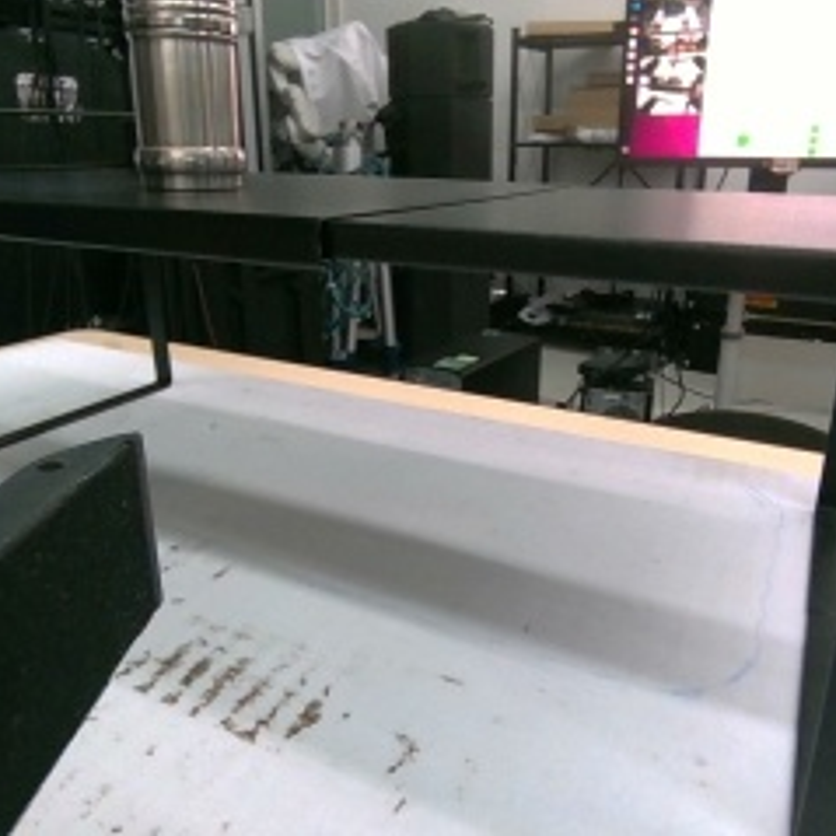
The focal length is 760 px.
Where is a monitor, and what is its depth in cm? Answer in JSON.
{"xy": [767, 75], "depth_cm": 144.2}
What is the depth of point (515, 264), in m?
0.178
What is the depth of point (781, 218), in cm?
21.2
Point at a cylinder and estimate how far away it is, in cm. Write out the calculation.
Position in the image: (190, 124)
Edges: (135, 95), (236, 89)
Apparent size = sqrt((236 - 135)^2 + (95 - 89)^2) = 101 px
True size ≈ 3.8 cm
Depth = focal length * true size / apparent size = 760 * 3.8 / 101 = 28.6 cm
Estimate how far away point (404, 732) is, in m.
0.226
